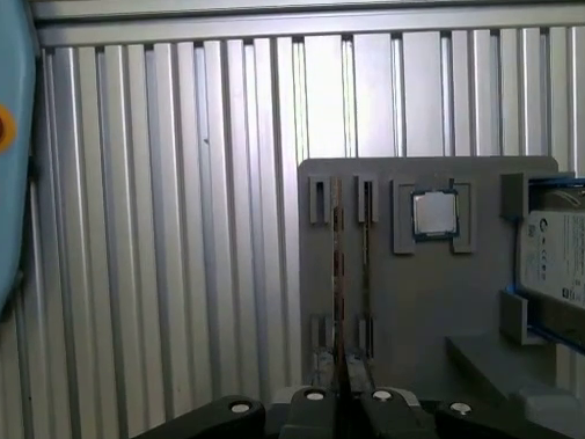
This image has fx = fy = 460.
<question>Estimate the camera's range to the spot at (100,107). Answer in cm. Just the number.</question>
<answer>37.1</answer>
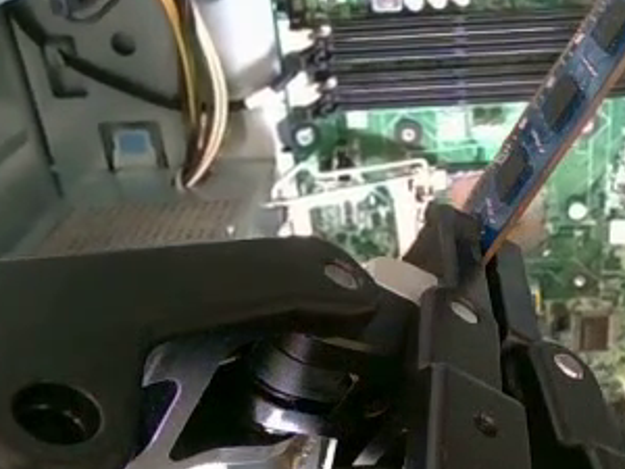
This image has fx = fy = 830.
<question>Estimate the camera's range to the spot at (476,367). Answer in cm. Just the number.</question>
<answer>10.5</answer>
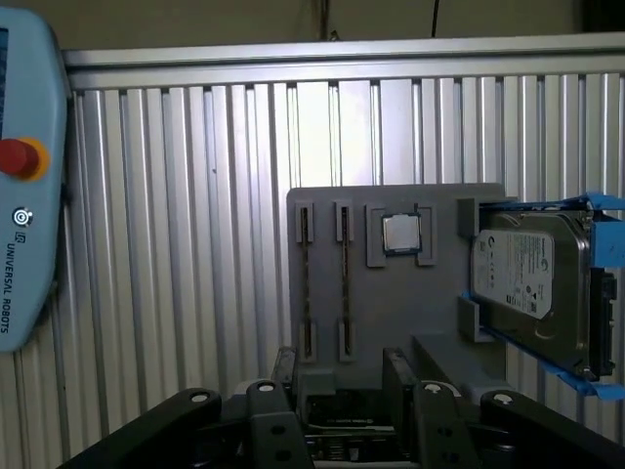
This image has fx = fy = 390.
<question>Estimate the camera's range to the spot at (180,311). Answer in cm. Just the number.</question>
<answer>37.3</answer>
